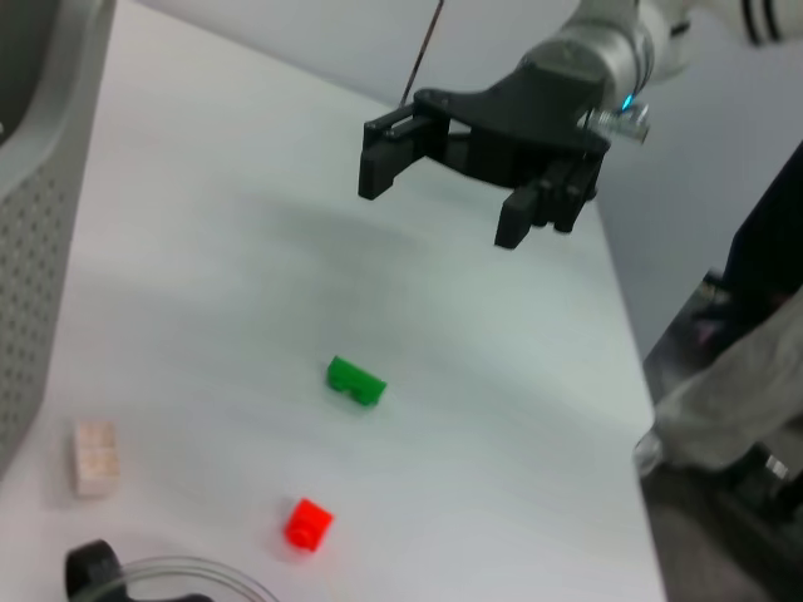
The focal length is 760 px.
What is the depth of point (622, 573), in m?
0.38
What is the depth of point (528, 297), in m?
0.57
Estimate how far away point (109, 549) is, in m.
0.26
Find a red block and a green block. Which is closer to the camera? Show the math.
Red block: at (308, 526), depth: about 32.0 cm
Green block: at (346, 379), depth: about 40.6 cm
Depths: 32.0 < 40.6
Closer: red block
